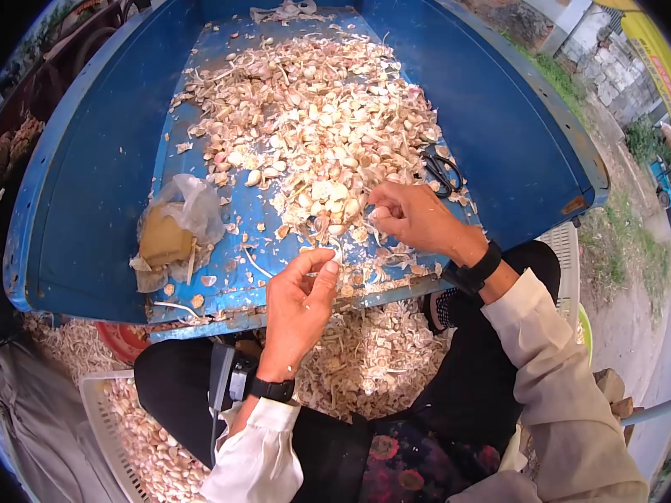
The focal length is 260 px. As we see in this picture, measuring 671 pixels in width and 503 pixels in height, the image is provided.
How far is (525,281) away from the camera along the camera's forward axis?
0.773 feet

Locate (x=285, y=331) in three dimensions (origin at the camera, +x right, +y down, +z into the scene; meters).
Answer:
(-0.047, 0.075, 0.232)

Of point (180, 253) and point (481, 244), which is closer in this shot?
point (481, 244)

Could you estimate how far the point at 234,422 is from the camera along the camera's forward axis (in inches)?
8.43

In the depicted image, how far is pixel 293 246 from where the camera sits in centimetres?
38.1

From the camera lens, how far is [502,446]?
0.838 ft

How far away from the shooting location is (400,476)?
23.0 cm

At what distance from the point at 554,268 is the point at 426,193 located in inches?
10.57

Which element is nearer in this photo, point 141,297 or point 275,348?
point 275,348

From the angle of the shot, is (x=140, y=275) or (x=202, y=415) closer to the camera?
(x=202, y=415)

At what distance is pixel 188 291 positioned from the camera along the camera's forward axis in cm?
34.7

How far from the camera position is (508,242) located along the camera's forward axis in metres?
0.361

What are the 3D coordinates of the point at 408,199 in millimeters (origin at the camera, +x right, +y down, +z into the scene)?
(86, -62, 291)

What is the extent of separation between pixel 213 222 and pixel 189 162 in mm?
177

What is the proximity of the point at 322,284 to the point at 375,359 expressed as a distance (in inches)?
10.61

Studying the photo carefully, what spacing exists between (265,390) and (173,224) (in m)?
0.266

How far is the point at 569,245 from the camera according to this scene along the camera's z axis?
0.602m

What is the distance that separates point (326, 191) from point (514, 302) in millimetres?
302

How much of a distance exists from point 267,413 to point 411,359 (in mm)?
394

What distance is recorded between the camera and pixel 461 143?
0.442m

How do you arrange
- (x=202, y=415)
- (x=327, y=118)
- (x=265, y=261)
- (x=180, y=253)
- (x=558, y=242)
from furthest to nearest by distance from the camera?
1. (x=558, y=242)
2. (x=327, y=118)
3. (x=265, y=261)
4. (x=180, y=253)
5. (x=202, y=415)

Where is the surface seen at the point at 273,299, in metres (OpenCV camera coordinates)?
(-0.062, 0.047, 0.248)

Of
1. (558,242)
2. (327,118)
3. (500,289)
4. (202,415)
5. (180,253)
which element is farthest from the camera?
(558,242)
